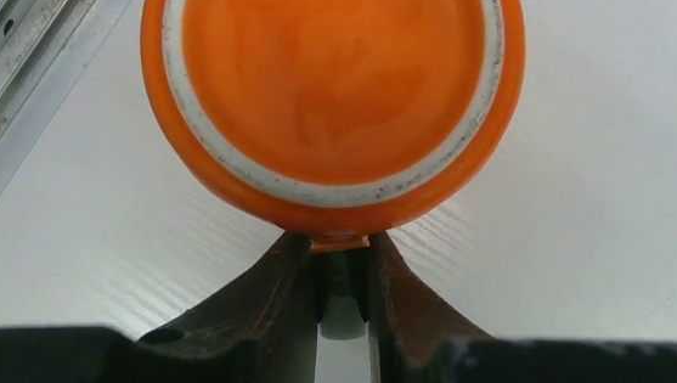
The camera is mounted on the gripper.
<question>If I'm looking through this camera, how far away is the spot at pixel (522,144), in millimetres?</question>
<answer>around 193 mm</answer>
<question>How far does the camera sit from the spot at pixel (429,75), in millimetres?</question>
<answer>around 109 mm</answer>
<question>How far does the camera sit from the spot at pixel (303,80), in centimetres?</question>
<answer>around 11.0 cm</answer>
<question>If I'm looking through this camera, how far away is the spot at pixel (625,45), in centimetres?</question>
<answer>around 19.2 cm</answer>
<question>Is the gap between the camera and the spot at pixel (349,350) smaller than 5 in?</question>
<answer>no</answer>
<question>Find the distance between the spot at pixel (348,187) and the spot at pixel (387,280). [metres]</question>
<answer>around 0.021 m</answer>
